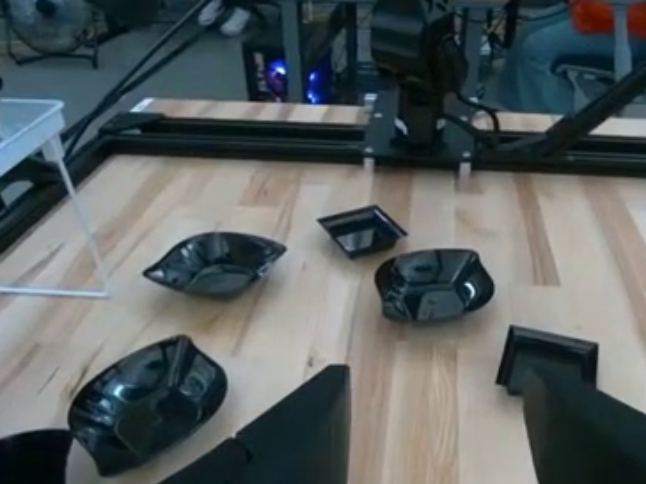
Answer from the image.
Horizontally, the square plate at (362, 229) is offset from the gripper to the left.
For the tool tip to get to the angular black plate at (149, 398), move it 15.2 cm to the left, 11.8 cm down and 20.1 cm forward.
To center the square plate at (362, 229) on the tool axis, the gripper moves 3.5 cm to the left and 6.8 cm down.
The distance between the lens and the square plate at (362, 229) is 52.2 cm.
